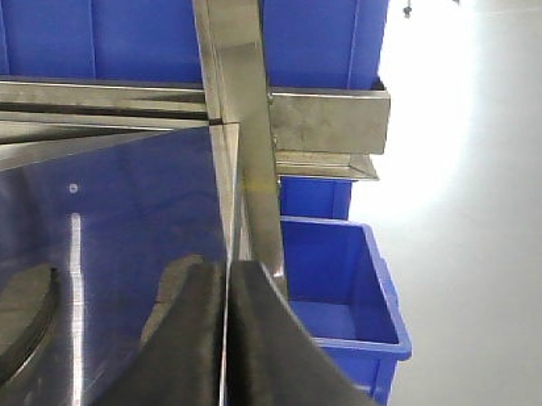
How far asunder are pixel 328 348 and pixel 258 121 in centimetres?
43.9

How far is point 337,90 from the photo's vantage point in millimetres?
730

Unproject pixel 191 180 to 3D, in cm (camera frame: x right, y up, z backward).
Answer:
(-6.8, 1.9, -55.5)

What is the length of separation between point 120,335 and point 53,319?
49 millimetres

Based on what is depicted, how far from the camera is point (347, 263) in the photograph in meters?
1.306

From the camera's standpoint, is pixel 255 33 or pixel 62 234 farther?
pixel 255 33

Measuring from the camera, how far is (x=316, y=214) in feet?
4.514

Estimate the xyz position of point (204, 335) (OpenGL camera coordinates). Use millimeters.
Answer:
(-9, -18, -91)

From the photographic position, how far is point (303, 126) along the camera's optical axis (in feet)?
2.380

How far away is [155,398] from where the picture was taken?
75mm

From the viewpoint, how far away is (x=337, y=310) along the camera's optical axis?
1.326m

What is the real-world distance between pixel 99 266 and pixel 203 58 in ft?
0.880

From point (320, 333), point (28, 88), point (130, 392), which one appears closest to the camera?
point (130, 392)

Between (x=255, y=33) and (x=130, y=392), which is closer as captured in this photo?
(x=130, y=392)

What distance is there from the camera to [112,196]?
54.2 cm

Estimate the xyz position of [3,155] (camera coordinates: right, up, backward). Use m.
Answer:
(-0.269, 0.047, -0.638)

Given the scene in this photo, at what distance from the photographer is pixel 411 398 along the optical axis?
148.1 cm

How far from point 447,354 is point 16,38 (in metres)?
1.242

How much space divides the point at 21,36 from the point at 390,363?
67.5 cm

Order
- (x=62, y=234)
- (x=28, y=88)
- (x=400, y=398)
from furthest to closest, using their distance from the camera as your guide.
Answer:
(x=400, y=398) → (x=28, y=88) → (x=62, y=234)

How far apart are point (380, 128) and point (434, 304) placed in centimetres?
112.4

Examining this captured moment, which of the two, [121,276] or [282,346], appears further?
[121,276]

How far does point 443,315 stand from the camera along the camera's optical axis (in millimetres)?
1713
